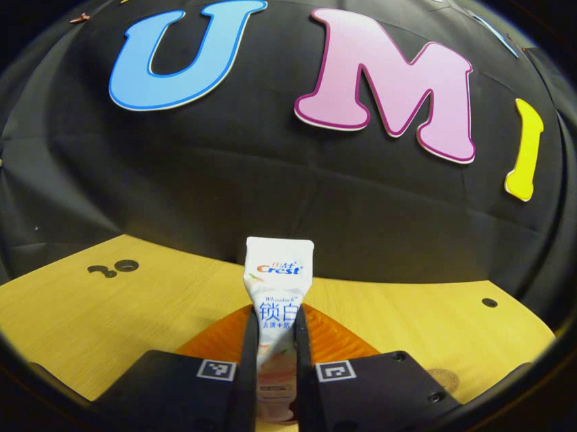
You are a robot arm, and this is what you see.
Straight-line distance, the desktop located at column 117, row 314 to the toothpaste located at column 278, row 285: 10 inches.
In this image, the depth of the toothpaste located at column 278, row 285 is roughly 5 inches.
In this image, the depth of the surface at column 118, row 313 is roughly 8 inches.
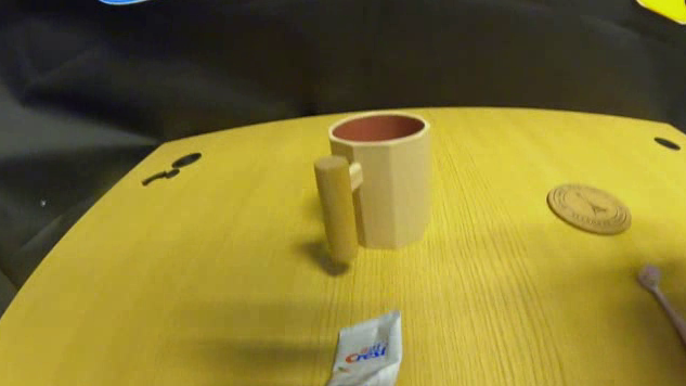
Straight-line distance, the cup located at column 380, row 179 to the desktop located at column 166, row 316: 8 inches.
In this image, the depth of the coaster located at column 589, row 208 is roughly 11 inches.
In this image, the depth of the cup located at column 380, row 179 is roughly 10 inches.
